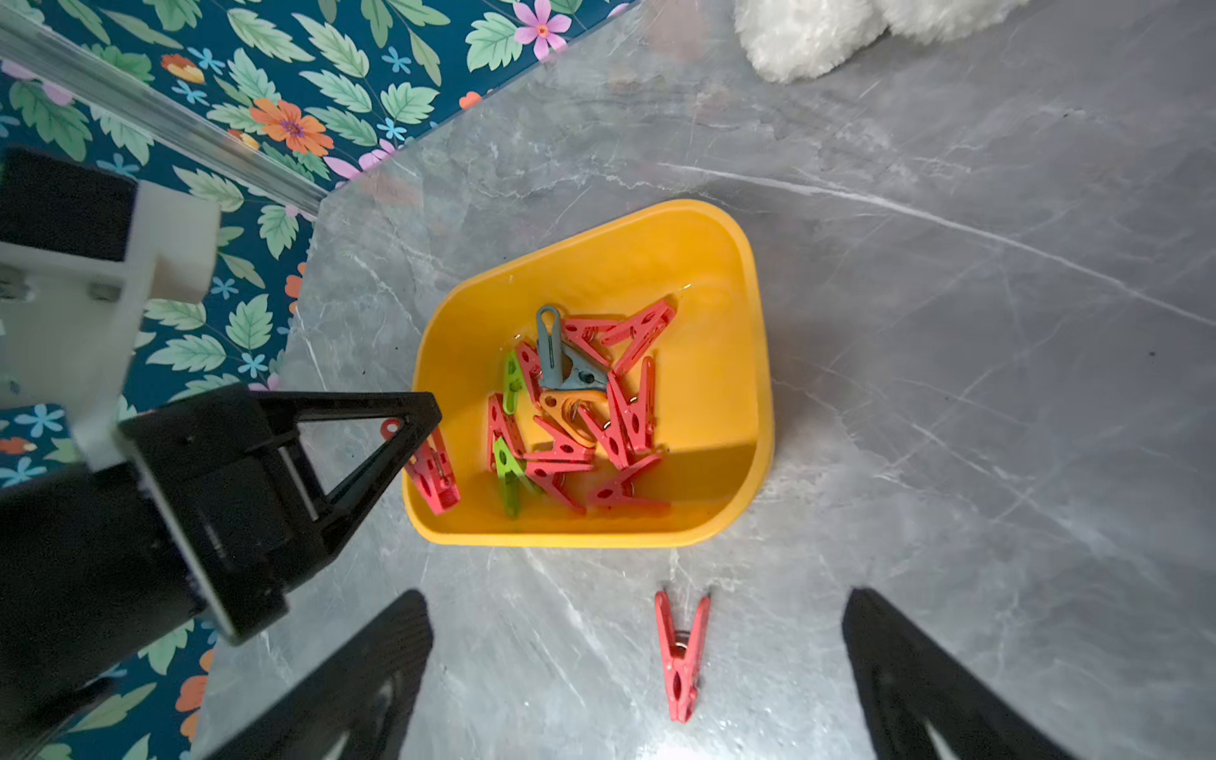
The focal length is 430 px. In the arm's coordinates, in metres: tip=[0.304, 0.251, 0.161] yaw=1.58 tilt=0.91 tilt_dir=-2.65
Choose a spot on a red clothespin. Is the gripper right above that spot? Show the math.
Red clothespin: pixel (431, 470)
Where the gripper would land: (779, 562)
Error right in the picture: about -0.157 m
Error up in the picture: about 0.041 m
Picture right, in the arm's axes = (cos(yaw), sin(yaw)) = (cos(1.58), sin(1.58)) = (-0.009, 1.000)
Picture up, in the arm's axes = (-sin(yaw), cos(yaw)) = (-1.000, -0.009)
Move = error right * picture right + error up * picture up = -0.157 * (-0.009, 1.000) + 0.041 * (-1.000, -0.009) = (-0.040, -0.157) m
Goal = tip + move = (0.304, 0.251) + (-0.040, -0.157) = (0.264, 0.094) m
Distance to move = sqrt((-0.040)^2 + (-0.157)^2) = 0.162 m
Lined up (within 0.02 m)? 0.162 >= 0.02, so no
